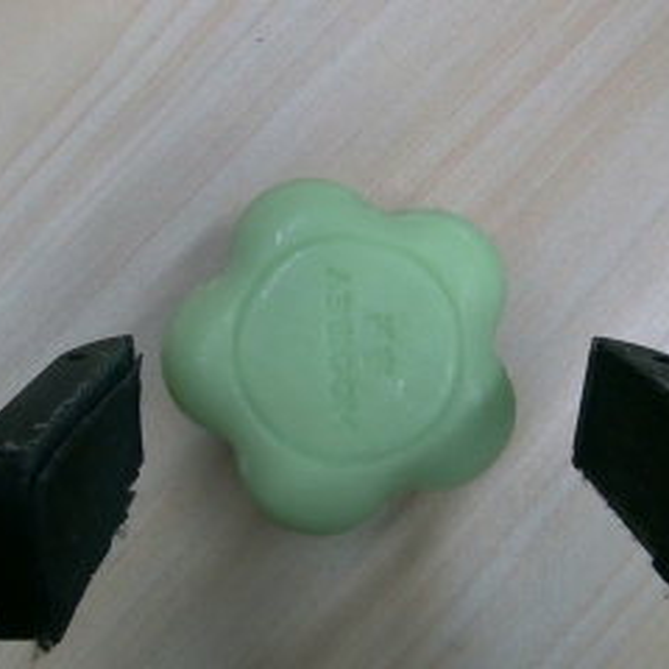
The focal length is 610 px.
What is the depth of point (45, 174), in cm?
14.0
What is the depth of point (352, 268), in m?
0.102
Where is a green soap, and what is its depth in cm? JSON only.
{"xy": [333, 366], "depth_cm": 10.0}
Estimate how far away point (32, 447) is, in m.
0.065
